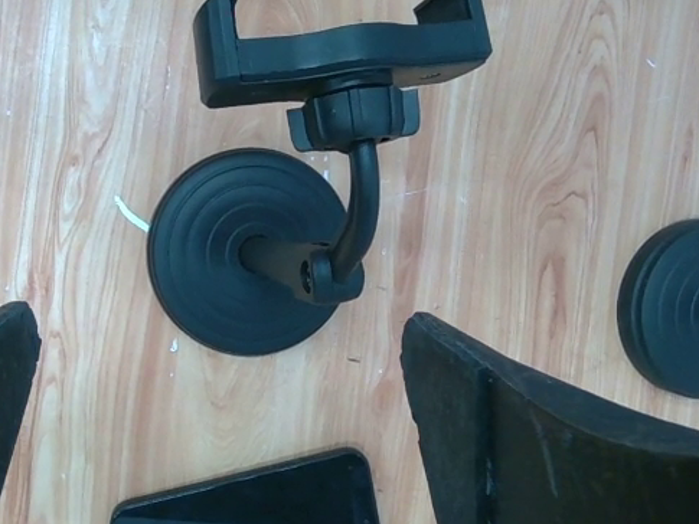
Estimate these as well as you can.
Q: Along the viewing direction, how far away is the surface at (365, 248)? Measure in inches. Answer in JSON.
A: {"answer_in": 7.2}
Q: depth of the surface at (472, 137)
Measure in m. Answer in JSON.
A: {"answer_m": 0.378}
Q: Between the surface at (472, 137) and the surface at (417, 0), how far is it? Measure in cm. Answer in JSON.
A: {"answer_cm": 8.5}
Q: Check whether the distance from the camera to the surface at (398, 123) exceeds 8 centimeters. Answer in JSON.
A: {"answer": true}
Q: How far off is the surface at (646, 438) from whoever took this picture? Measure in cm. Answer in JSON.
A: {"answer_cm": 7.9}
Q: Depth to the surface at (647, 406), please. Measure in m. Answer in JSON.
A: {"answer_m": 0.431}
